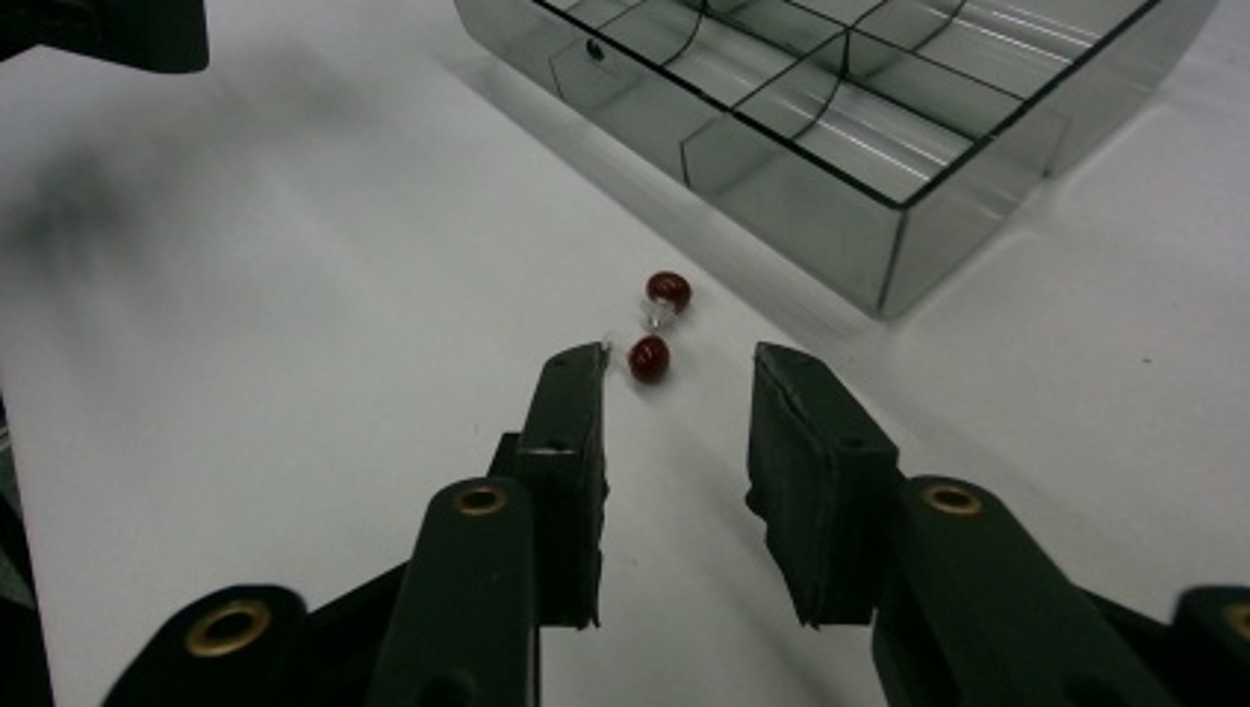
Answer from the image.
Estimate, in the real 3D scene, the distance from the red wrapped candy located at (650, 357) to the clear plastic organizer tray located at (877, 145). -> 3.6 in.
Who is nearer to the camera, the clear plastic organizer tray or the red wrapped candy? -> The red wrapped candy.
